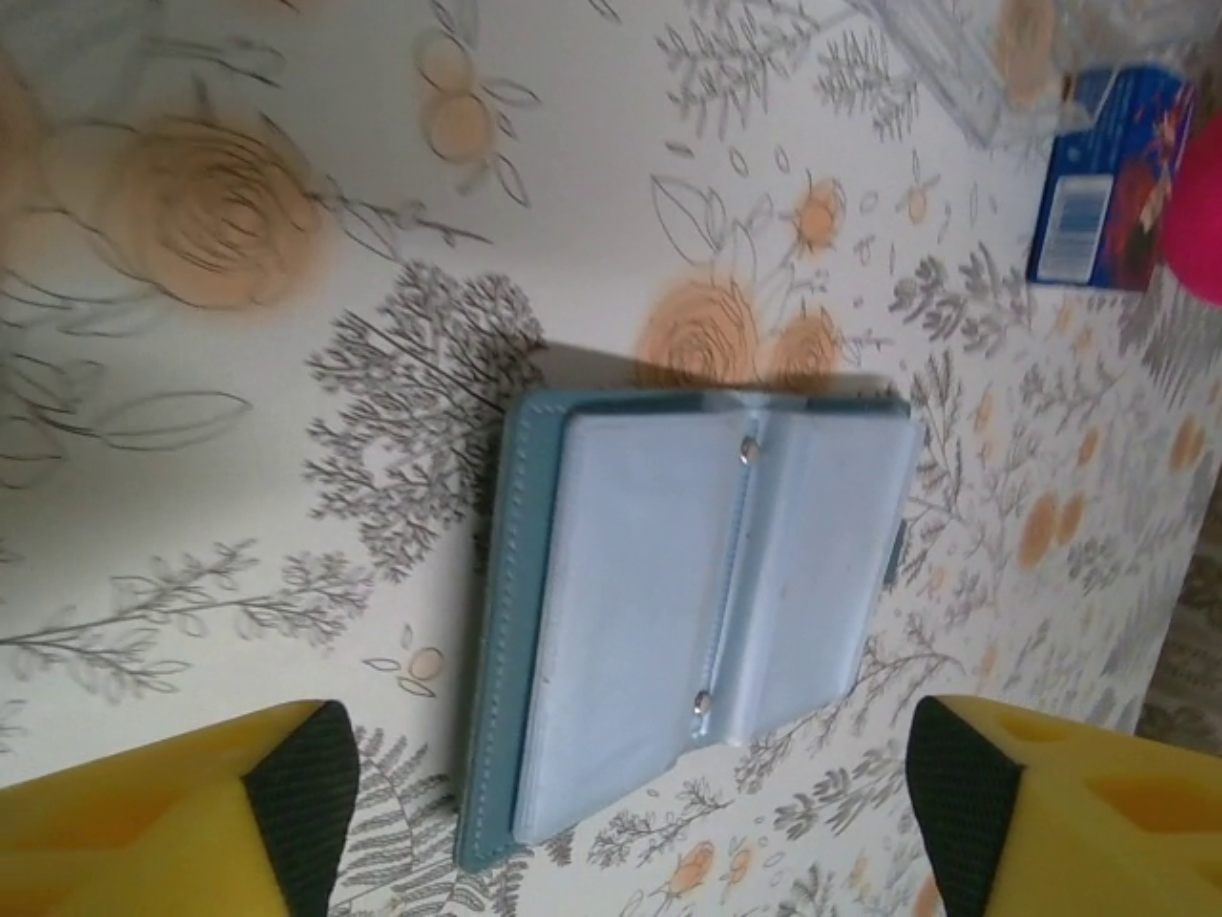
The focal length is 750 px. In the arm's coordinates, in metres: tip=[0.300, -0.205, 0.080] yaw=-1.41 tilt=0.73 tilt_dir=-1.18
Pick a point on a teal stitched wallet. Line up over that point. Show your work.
Teal stitched wallet: pixel (694, 545)
Spot straight below the gripper: (403, 566)
Error right in the image ≈ 0.066 m
Error up in the image ≈ -0.012 m (measured in the arm's xy plane; from this camera angle, the point appears above the landing spot)
Image right, in the arm's axes = (cos(yaw), sin(yaw)) = (cos(-1.41), sin(-1.41)) = (0.160, -0.987)
Image up, in the arm's axes = (-sin(yaw), cos(yaw)) = (0.987, 0.160)
Move = error right * image right + error up * image up = 0.066 * (0.160, -0.987) + (-0.012) * (0.987, 0.160) = (-0.001, -0.067) m
Goal = tip + move = (0.300, -0.205) + (-0.001, -0.067) = (0.299, -0.272) m
Length of the move = sqrt((-0.001)^2 + (-0.067)^2) = 0.067 m
Lined up already (within 0.02 m)? 0.067 >= 0.02, so no
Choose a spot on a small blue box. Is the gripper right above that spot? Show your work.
Small blue box: pixel (1110, 170)
Spot straight below the gripper: (403, 566)
Error right in the image ≈ 0.253 m
Error up in the image ≈ 0.075 m
Image right, in the arm's axes = (cos(yaw), sin(yaw)) = (cos(-1.41), sin(-1.41)) = (0.160, -0.987)
Image up, in the arm's axes = (-sin(yaw), cos(yaw)) = (0.987, 0.160)
Move = error right * image right + error up * image up = 0.253 * (0.160, -0.987) + 0.075 * (0.987, 0.160) = (0.115, -0.238) m
Goal = tip + move = (0.300, -0.205) + (0.115, -0.238) = (0.415, -0.443) m
Length of the move = sqrt(0.115^2 + (-0.238)^2) = 0.264 m
Lined up (within 0.02 m)? 0.264 >= 0.02, so no
